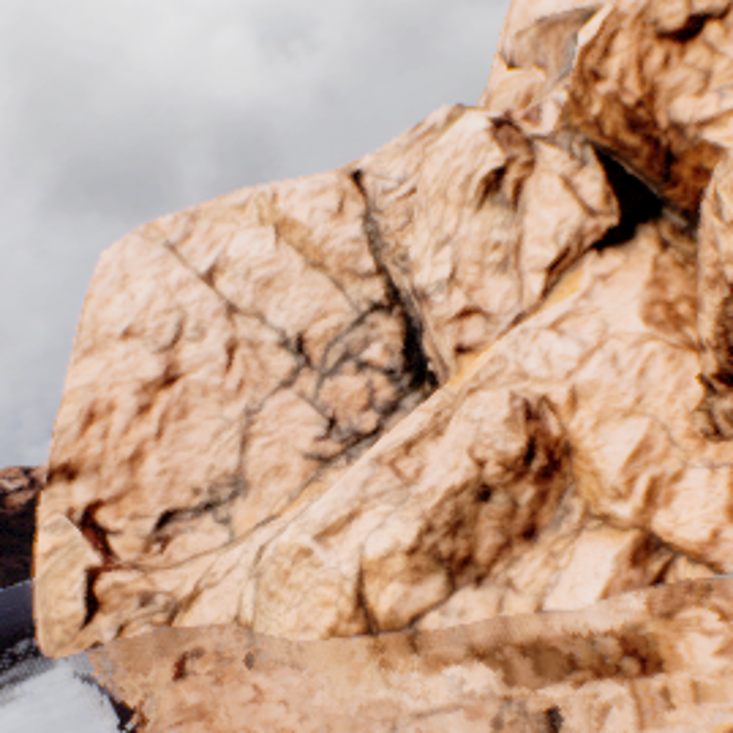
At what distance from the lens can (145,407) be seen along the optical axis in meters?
61.9

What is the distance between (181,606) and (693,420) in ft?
96.1

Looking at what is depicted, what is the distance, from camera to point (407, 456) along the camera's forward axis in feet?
134

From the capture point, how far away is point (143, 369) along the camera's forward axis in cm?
6348

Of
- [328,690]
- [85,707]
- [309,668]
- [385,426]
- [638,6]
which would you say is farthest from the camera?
[385,426]

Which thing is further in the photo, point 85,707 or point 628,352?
point 628,352

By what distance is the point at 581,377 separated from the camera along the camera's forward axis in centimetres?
3799

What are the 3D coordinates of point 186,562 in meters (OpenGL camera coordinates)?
(-11.87, -12.90, -55.34)

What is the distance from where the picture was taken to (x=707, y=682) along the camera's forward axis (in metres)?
21.6

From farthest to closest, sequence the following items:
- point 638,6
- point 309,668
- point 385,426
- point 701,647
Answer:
1. point 385,426
2. point 638,6
3. point 309,668
4. point 701,647

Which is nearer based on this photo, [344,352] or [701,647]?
[701,647]

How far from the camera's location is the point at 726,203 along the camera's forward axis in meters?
32.2

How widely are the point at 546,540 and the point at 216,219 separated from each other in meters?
43.2

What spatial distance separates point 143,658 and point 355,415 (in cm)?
2330

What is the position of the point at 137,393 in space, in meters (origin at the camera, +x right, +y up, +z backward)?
(-16.54, -2.12, -62.32)

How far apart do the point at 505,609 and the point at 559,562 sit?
8.95 feet

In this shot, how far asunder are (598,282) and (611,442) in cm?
1051

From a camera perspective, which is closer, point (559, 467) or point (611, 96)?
point (559, 467)

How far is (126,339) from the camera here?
64894mm

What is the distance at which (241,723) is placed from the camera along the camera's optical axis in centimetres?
2729

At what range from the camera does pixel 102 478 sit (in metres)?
59.2

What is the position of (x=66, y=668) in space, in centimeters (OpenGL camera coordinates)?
(-1582, -1585, -4299)

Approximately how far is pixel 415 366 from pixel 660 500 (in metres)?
27.4
